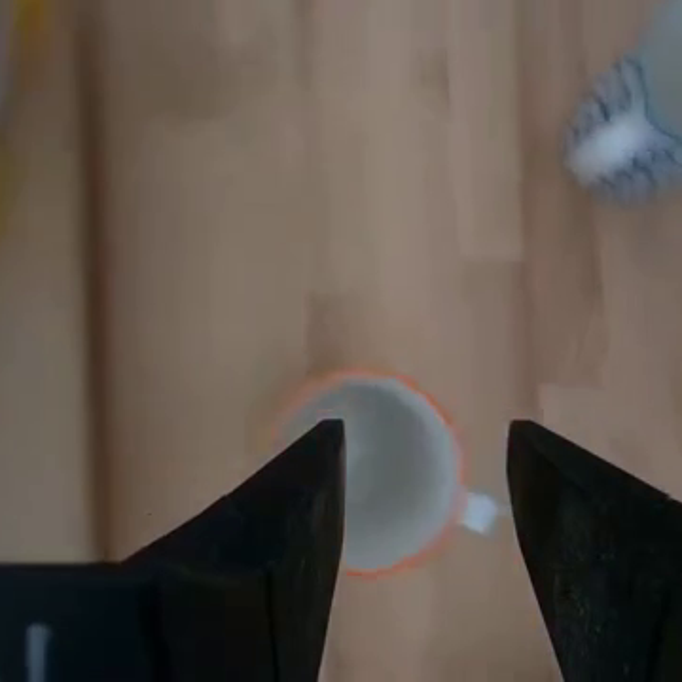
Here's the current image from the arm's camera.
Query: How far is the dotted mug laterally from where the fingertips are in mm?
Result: left by 17
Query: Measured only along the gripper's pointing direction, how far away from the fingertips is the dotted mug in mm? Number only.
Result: 163
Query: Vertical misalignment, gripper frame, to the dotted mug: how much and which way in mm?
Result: down by 103
